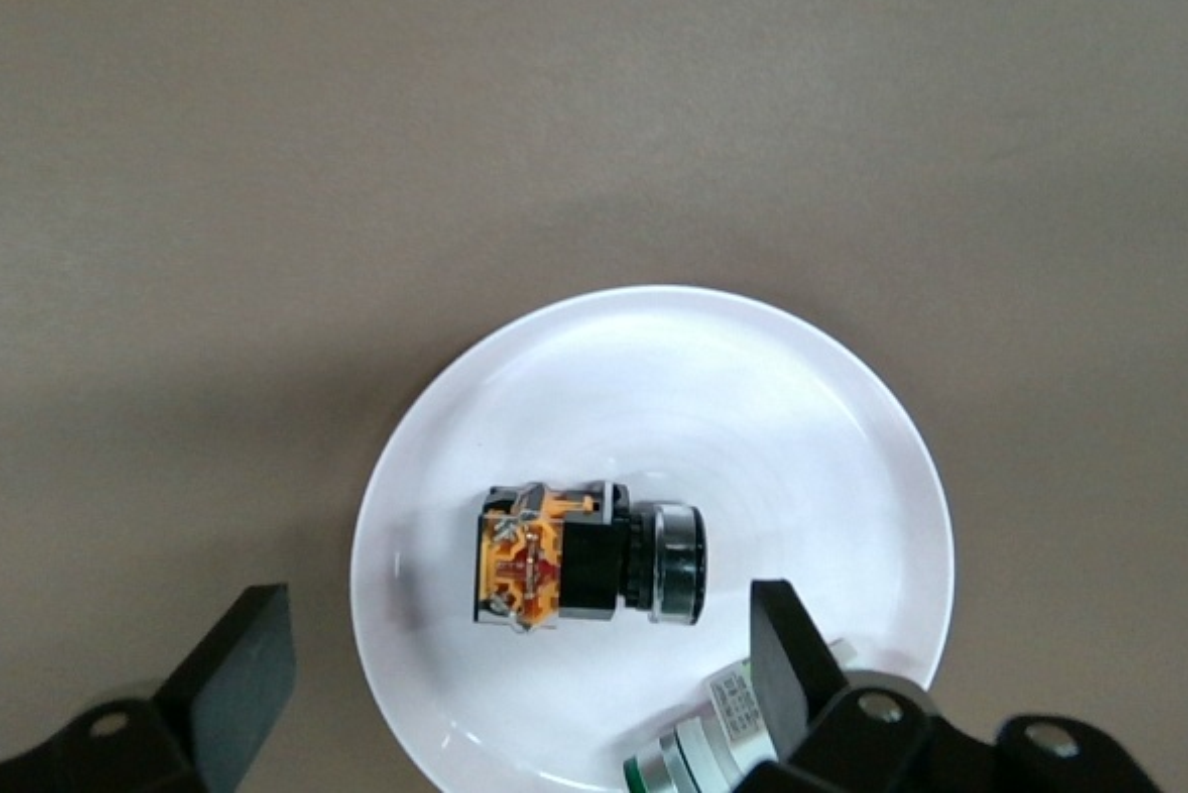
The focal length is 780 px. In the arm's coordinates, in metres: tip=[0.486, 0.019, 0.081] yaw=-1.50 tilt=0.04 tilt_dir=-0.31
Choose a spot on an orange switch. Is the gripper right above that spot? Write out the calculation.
Orange switch: at (585, 557)
Going straight down, the gripper lands at: (529, 489)
Error right in the picture ≈ 0.016 m
Error up in the picture ≈ -0.015 m
Picture right, in the arm's axes = (cos(yaw), sin(yaw)) = (cos(-1.50), sin(-1.50)) = (0.071, -0.997)
Picture up, in the arm's axes = (-sin(yaw), cos(yaw)) = (0.997, 0.071)
Move = error right × picture right + error up × picture up = 0.016 × (0.071, -0.997) + (-0.015) × (0.997, 0.071) = (-0.014, -0.017) m
New position = tip + move = (0.486, 0.019) + (-0.014, -0.017) = (0.472, 0.002) m
Distance to move = √((-0.014)² + (-0.017)²) = 0.022 m
Lined up (within 0.02 m)? 0.022 ≥ 0.02, so no
